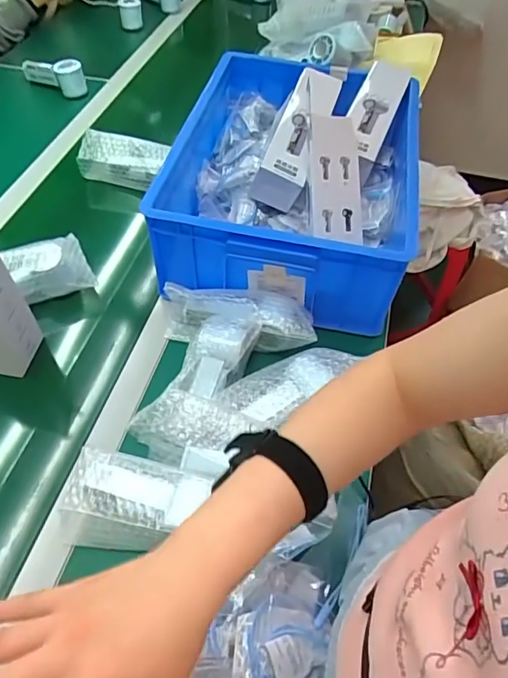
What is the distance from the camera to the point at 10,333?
24.15 inches

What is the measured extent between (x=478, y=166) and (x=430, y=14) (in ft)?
2.014

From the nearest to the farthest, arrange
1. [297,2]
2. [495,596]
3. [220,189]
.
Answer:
[495,596], [220,189], [297,2]

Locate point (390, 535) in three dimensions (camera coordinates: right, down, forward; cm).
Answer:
(12.5, 18.0, 45.8)

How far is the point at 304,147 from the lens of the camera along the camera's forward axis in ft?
2.460

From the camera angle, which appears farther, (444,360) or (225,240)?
(225,240)

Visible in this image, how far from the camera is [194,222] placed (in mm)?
610

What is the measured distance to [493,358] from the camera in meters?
0.319

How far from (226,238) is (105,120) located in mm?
1034

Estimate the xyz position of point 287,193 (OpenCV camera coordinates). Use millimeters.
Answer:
(51, -225, 765)

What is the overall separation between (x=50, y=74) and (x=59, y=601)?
43.35 inches

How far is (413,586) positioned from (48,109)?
1.201m

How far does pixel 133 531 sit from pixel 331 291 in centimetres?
37.4

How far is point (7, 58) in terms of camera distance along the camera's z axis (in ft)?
4.158

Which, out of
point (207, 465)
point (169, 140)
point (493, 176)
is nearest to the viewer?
point (207, 465)

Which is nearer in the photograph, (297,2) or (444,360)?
(444,360)

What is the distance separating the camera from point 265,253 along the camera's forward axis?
0.619m

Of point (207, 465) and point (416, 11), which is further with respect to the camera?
point (416, 11)

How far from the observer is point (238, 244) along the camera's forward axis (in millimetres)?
616

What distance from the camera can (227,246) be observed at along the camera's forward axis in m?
0.623

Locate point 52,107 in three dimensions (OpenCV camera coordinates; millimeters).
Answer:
(-455, -521, 1125)

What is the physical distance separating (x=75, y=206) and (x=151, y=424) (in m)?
0.741

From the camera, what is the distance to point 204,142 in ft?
2.636
